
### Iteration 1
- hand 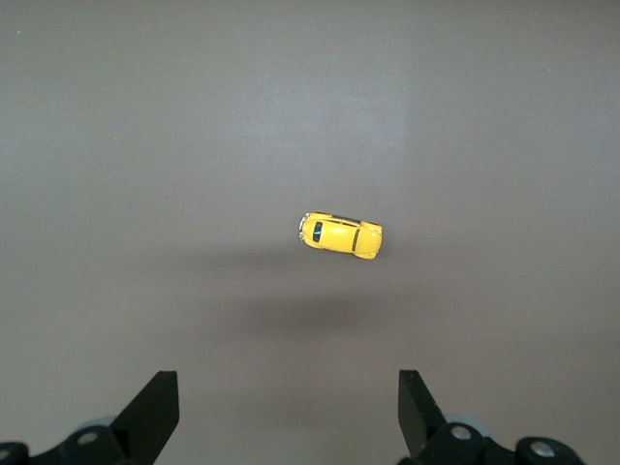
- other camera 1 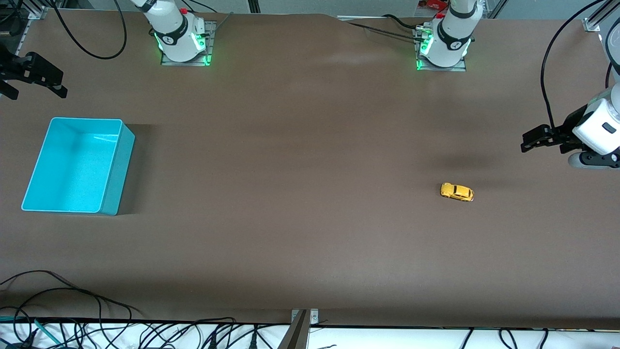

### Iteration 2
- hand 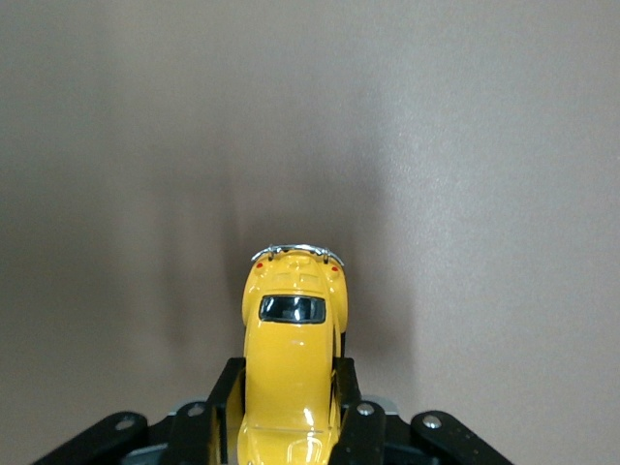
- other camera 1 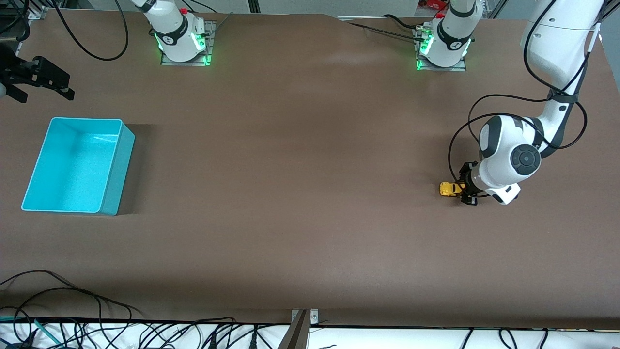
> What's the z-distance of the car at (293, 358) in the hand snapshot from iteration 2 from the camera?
about 14.0 cm
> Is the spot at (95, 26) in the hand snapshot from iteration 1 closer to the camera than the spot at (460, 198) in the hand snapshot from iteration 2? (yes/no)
no
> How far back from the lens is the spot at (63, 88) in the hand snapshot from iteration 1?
about 48.3 cm
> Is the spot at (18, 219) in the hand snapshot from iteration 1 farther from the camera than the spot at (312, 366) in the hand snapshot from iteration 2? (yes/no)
yes
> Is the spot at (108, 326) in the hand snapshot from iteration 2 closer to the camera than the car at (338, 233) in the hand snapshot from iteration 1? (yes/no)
yes
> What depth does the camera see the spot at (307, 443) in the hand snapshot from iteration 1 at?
about 55.5 cm
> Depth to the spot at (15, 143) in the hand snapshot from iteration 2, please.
about 18.2 cm
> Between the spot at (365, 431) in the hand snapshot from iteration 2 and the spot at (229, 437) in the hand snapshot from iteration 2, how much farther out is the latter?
about 2.8 cm
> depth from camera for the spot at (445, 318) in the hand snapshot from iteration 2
about 17.3 cm
